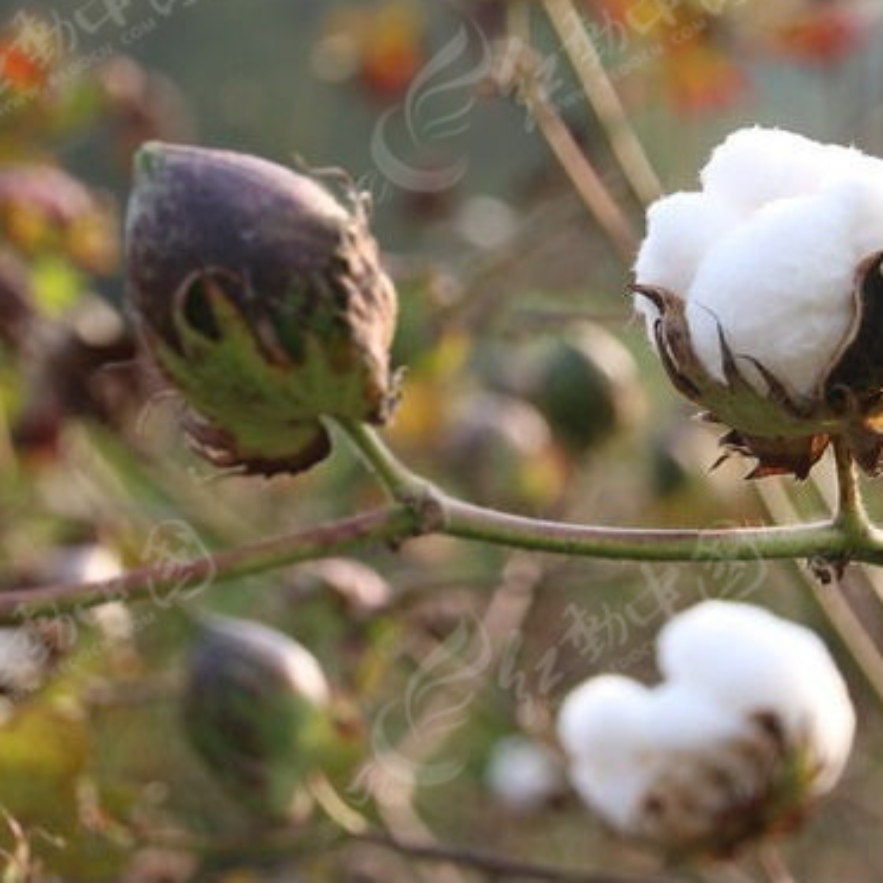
The dried boll husk seen at 257,305 or the point at 661,727: which one is farther away from the camera? point at 661,727
how far apart the dried boll husk seen at 257,305 and the point at 772,378
(in centimeters) Digits only. 6.8
Estimate how far the point at 786,307 lies from the point at 361,361 in the physical scene. (in centimeters) Digits only. 6.2
How far does the point at 772,378 lie from the point of view of this shot, in centimeters? Digits only. 35.1
From where this photo was taken, how far away is the point at 361,361, in centimeters? Digits only. 38.4
What's the distance to the point at 786,307 from the camera position, in centimeters? Digits only. 34.8
